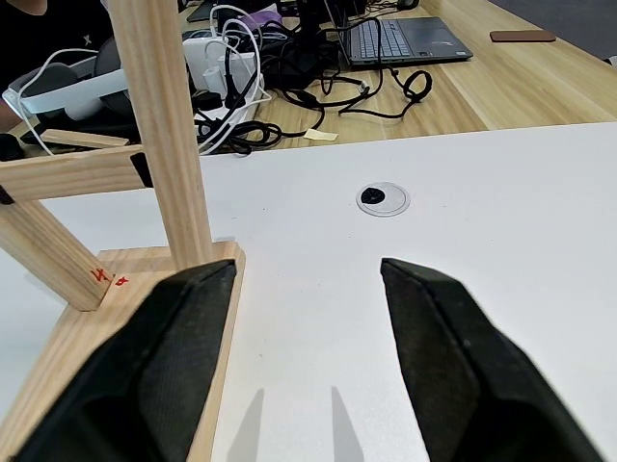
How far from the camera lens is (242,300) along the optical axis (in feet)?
0.85

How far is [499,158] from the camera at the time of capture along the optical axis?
1.167 ft

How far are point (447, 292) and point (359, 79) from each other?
628mm

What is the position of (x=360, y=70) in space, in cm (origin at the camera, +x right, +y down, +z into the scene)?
(10.8, -37.2, 61.1)

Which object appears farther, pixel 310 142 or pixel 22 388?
pixel 310 142

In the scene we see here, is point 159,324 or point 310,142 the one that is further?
point 310,142

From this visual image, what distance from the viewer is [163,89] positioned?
0.13 m

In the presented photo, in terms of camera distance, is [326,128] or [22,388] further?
[326,128]

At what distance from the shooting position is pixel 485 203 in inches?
12.13

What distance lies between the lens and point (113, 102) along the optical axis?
0.47m

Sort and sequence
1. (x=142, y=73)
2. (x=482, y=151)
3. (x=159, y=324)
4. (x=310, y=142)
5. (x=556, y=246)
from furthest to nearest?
(x=310, y=142) → (x=482, y=151) → (x=556, y=246) → (x=142, y=73) → (x=159, y=324)

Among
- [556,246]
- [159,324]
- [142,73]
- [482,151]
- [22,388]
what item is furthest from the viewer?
[482,151]

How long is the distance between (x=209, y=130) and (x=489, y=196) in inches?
15.07

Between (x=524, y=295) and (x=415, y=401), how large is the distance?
0.22 meters

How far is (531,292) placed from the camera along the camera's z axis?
23.6 centimetres

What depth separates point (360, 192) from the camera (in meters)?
0.34

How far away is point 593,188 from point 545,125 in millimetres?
152

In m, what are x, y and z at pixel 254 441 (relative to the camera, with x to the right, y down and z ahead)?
(-0.035, 0.123, 0.187)

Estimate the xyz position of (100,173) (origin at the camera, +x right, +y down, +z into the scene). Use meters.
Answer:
(-0.118, -0.043, 0.167)

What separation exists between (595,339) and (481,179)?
7.58 inches

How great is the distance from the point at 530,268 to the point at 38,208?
382 millimetres

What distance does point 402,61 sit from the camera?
0.61 metres

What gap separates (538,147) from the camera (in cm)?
36.2
